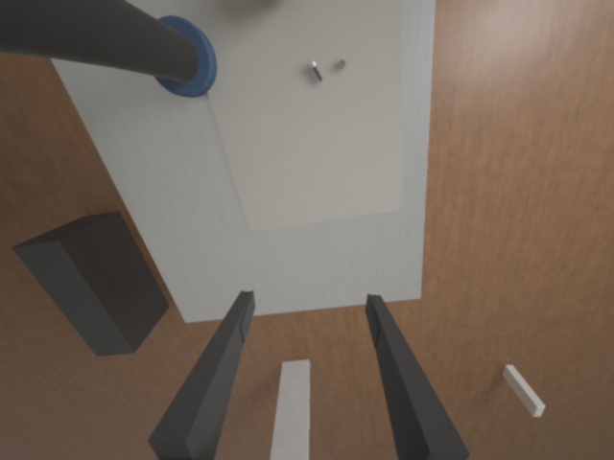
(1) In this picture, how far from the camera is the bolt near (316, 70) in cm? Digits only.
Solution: 33.0
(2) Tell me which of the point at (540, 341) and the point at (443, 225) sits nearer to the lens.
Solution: point at (443, 225)
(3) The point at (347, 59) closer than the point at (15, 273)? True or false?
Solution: true
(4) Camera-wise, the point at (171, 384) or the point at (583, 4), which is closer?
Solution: point at (583, 4)
